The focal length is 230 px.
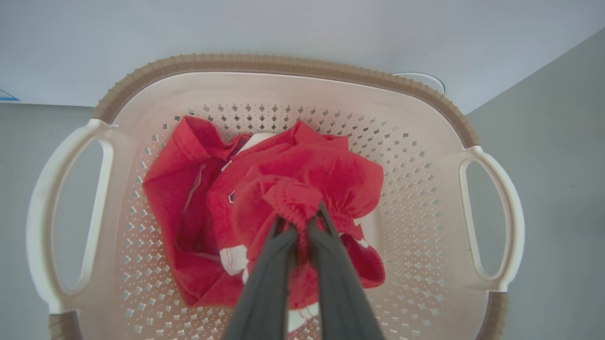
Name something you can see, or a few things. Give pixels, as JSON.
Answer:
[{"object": "clothes", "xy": [303, 175]}, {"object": "basket", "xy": [284, 63]}]

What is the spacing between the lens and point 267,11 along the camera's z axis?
0.17 m

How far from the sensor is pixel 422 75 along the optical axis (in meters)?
0.25

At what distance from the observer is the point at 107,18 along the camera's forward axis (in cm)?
17.3

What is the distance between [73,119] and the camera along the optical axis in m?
0.27

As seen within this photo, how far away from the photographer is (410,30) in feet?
0.63

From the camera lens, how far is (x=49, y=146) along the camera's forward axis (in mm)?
258

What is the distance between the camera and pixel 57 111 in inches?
10.43

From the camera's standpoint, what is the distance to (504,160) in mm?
423
